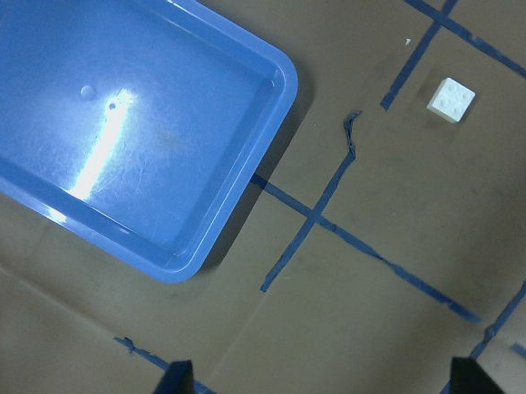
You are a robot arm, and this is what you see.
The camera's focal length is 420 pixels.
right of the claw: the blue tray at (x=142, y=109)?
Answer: Nope
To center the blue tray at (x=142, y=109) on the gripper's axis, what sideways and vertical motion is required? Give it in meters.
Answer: Left by 0.168 metres, up by 0.147 metres
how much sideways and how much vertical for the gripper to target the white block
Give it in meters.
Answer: Right by 0.149 metres, up by 0.153 metres
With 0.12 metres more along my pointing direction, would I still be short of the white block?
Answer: Yep
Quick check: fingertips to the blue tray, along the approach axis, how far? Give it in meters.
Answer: 0.302 metres
